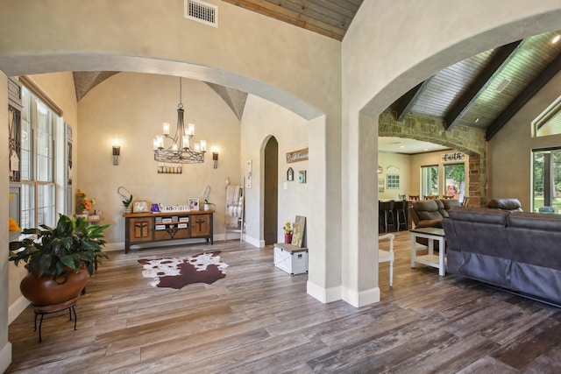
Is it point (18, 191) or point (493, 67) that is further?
point (493, 67)

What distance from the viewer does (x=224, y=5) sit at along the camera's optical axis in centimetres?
258

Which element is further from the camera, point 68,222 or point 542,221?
point 542,221

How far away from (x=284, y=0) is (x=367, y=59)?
104 cm

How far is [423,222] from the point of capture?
5.51 metres

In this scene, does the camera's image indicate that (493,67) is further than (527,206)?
No

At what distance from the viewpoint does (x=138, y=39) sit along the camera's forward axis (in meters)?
2.19

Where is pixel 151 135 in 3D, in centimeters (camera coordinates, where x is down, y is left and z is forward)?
(-114, 285, 615)

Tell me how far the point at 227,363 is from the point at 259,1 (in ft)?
10.5

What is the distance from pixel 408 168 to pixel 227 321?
1234 centimetres

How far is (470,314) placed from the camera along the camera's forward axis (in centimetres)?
293

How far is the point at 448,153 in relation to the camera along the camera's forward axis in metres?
11.4

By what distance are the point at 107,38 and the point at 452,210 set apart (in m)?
4.35

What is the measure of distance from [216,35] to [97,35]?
0.93m

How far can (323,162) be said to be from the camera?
3.19 metres

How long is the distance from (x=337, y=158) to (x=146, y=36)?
2186 mm

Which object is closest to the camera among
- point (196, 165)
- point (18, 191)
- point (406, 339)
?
point (406, 339)

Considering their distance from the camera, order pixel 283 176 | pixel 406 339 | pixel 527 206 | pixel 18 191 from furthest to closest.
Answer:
pixel 527 206
pixel 283 176
pixel 18 191
pixel 406 339

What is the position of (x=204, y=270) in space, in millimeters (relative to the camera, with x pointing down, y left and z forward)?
(1315, 1197, 4402)

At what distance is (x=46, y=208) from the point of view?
400 centimetres

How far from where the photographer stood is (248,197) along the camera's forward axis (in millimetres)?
6699

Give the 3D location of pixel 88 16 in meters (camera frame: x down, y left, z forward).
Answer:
(-1.25, 1.40, 2.04)

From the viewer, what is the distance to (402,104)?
6.12m
